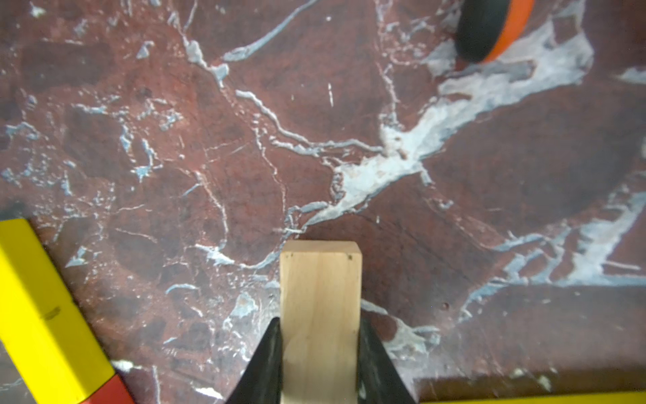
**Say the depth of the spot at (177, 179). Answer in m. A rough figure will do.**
About 0.10 m

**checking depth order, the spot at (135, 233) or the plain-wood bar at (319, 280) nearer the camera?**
The plain-wood bar at (319, 280)

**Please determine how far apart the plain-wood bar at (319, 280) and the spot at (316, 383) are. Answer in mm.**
About 35 mm

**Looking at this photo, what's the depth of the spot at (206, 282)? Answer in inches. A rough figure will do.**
About 4 in

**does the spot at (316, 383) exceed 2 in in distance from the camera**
Yep

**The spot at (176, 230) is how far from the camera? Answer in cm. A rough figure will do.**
About 11 cm

